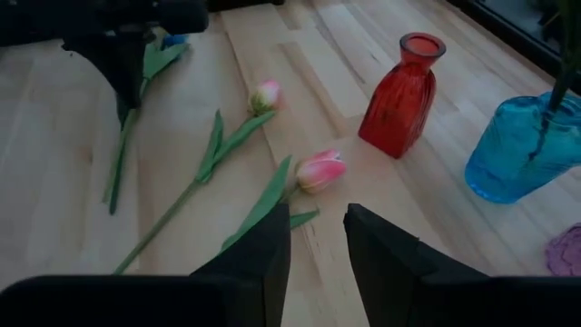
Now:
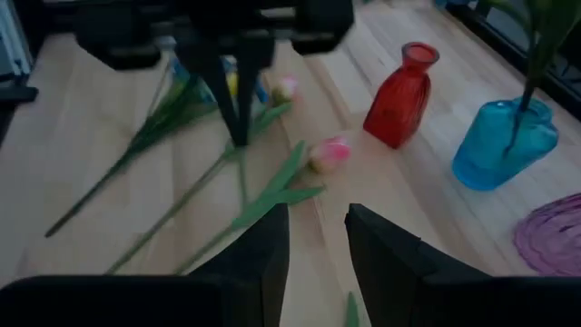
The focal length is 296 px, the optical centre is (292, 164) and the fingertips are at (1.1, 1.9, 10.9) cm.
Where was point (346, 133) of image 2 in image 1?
[339, 143]
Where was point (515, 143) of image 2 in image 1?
[542, 147]
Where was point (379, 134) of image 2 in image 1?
[378, 143]
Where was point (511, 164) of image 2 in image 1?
[538, 173]
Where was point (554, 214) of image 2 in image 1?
out of view
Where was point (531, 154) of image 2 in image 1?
[562, 162]
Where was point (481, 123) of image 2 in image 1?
[500, 124]
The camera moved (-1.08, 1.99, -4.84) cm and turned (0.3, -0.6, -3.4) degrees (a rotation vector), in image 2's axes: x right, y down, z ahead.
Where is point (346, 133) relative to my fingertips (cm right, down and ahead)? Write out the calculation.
Same point in image 1: (339, 143)
Lens distortion: small
With the camera's turn undone = (339, 143) rotated by (-0.3, 0.6, 3.4) degrees = (343, 147)
Disparity in y = 147 - 133 = 14 px
Pixels from centre = 147 - 164 = -17 px
Depth = (focal length × move down - pixels from centre × move ahead) / disparity = (296 × 1.99 - (-17) × (-4.84)) / 14 = (589.04 - 82.28) / 14 = 506.76 / 14 = 36.2 cm
Right of the camera = (x - centre x) × depth / focal length = (346 - 292) × 36.2 / 296 = 6.6 cm
Down from the camera = (y - centre y) × depth / focal length = (133 - 164) × 36.2 / 296 = -3.8 cm
Offset = (right, down, depth) - fingertips = (6.6, -3.8, 36.2) - (1.1, 1.9, 10.9) = (5.5, -5.7, 25.3) cm
Between the fingers? no
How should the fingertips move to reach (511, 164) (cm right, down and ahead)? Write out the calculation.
Same point in image 1: (538, 173)
Lens distortion: small
With the camera's turn undone = (538, 173) rotated by (-0.3, 0.6, 3.4) degrees = (542, 189)
Disparity in x = 542 - 511 = 31 px
Pixels from centre = 542 - 292 = 250 px
Depth = (focal length × move right - pixels from centre × move ahead) / disparity = (296 × (-1.08) - 250 × (-4.84)) / 31 = (-319.68 - (-1210)) / 31 = 890.32 / 31 = 28.7 cm
Right of the camera ≈ 21.4 cm
Down from the camera ≈ 0.0 cm
Offset = (right, down, depth) - fingertips = (21.4, 0.0, 28.7) - (1.1, 1.9, 10.9) = (20.3, -1.9, 17.8) cm
Between the fingers? no
